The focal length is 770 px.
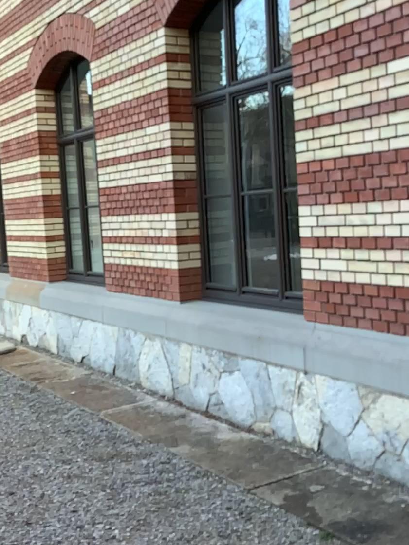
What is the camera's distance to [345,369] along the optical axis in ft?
15.3

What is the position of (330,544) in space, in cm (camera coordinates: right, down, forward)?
(60, 130, 369)

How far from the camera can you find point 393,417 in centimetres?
436

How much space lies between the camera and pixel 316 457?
482 centimetres

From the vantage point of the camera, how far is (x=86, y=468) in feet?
16.2

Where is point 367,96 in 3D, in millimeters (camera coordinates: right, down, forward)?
(944, -1021, 4391)

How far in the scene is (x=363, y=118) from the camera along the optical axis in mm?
4435

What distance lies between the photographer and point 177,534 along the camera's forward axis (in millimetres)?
3894

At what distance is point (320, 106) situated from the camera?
477cm

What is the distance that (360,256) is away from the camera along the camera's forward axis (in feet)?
15.1

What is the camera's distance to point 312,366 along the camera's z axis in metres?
4.92
